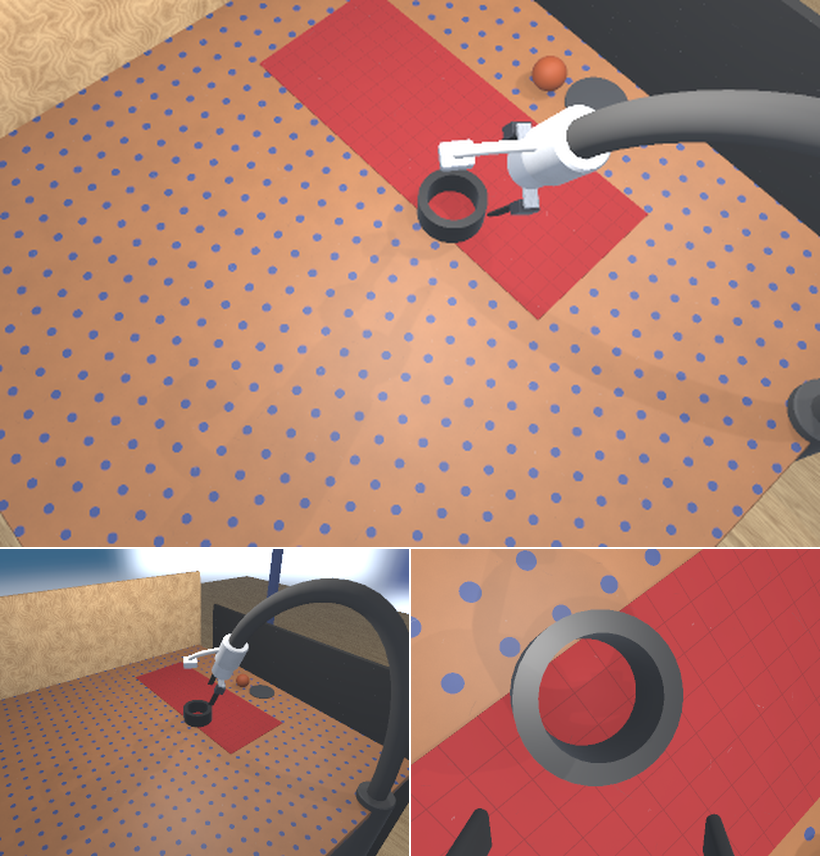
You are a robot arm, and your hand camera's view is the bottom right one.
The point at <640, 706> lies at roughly 0.250 metres from the camera.
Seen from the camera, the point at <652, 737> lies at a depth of 0.215 metres.
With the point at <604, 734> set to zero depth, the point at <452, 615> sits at -0.037 metres.
